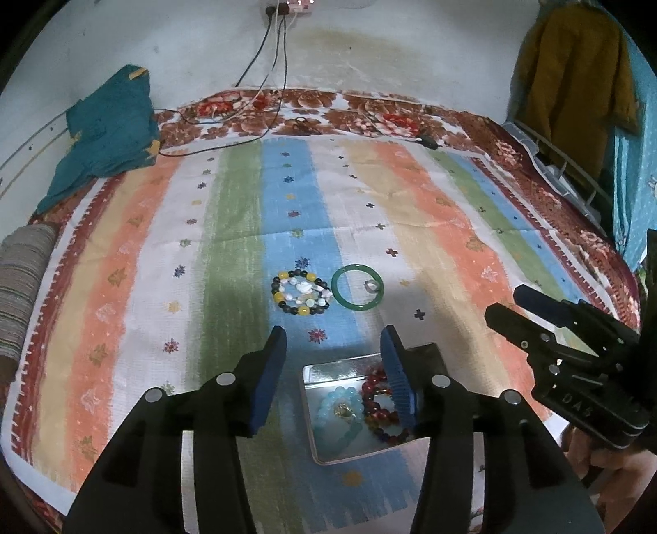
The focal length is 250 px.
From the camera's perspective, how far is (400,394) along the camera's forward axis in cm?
7.5

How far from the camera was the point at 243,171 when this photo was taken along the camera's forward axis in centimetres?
50.6

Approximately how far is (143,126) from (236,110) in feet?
1.104

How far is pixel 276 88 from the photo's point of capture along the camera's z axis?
75.9cm

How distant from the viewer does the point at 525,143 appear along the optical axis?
2.771 feet

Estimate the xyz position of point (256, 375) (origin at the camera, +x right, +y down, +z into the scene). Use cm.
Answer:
(-2.6, 3.6, 7.9)

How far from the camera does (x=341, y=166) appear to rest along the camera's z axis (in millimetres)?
561

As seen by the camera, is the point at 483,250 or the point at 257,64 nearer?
the point at 483,250

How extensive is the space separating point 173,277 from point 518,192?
1.010 metres

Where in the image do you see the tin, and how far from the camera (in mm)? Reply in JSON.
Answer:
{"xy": [325, 448], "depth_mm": 210}

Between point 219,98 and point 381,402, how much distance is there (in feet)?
3.384

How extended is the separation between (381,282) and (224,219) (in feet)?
0.926

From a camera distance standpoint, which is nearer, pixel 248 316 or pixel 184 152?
pixel 248 316

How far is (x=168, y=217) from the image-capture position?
391mm

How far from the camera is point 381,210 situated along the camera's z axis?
1.517ft

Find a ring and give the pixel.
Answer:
[372, 286]

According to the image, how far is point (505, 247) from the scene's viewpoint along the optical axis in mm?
462

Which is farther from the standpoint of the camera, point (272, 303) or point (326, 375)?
point (272, 303)

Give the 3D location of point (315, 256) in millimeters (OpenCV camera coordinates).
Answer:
(-26, -22, 375)
